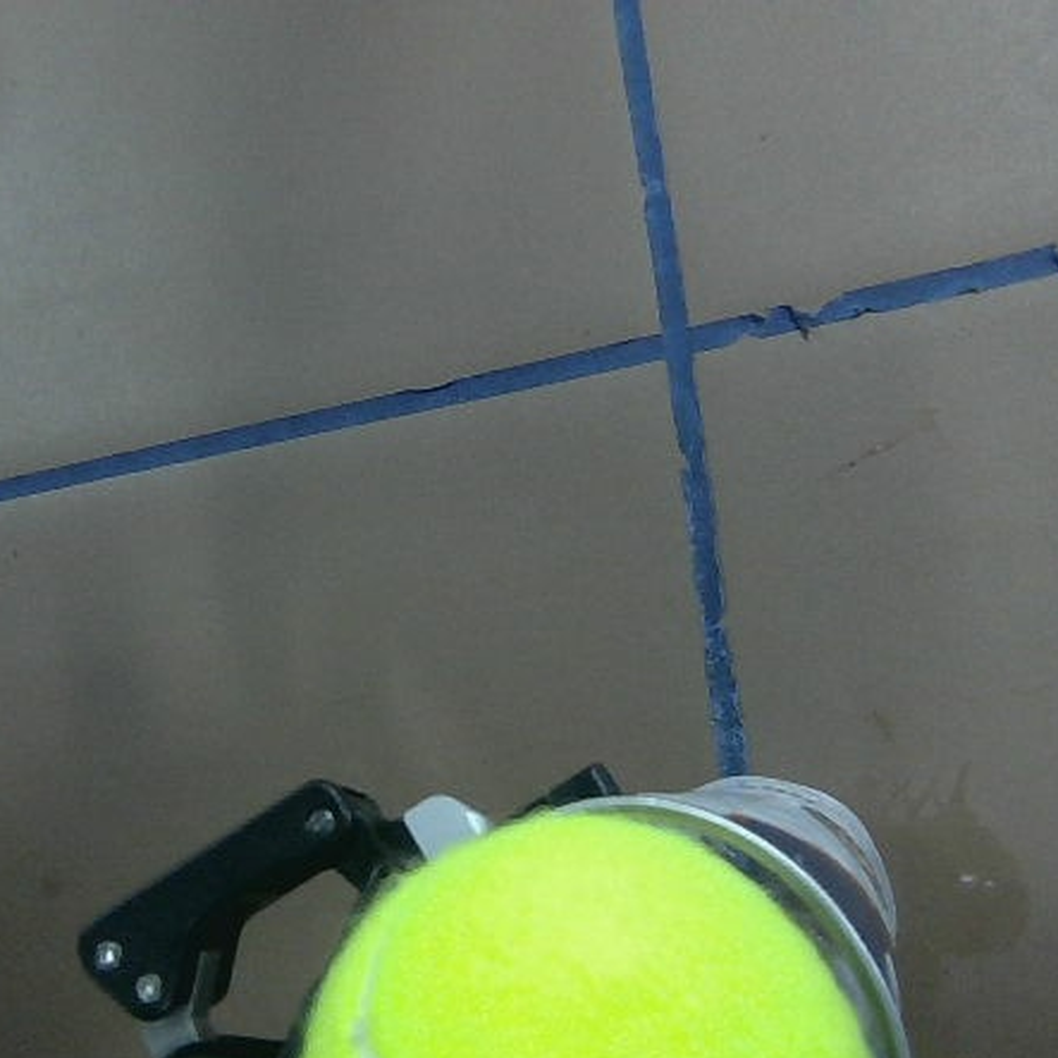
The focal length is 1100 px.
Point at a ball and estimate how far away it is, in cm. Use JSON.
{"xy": [579, 980], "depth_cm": 11.8}
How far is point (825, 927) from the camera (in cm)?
18.4
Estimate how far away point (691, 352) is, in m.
0.399
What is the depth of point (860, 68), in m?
0.390
